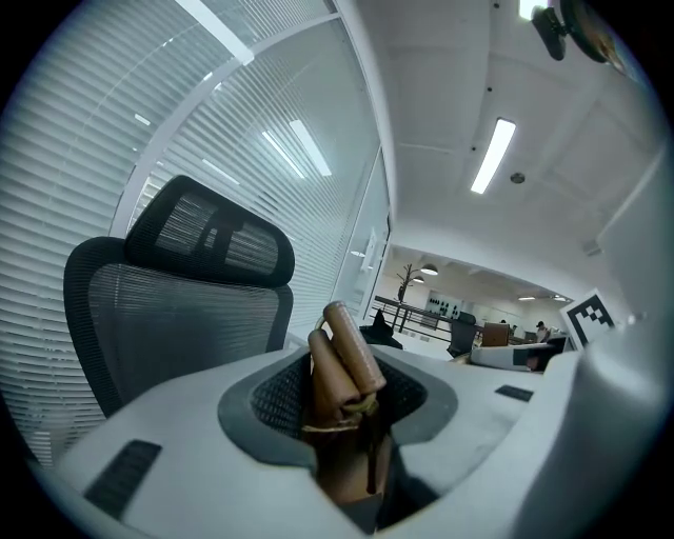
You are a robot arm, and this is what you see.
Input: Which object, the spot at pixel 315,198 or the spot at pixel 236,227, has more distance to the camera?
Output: spot at pixel 315,198
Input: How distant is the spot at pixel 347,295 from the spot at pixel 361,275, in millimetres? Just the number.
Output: 362
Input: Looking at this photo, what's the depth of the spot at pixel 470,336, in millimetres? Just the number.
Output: 1993
